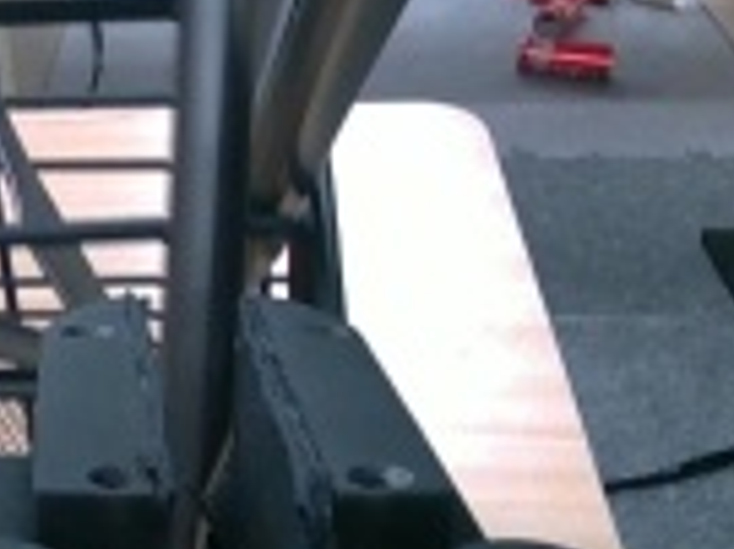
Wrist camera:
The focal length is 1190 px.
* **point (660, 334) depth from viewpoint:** 147 centimetres.
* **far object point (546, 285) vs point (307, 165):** Point (546, 285).
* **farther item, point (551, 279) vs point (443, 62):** Point (443, 62).
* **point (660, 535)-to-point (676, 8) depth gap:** 102 centimetres.
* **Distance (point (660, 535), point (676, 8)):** 127 centimetres.
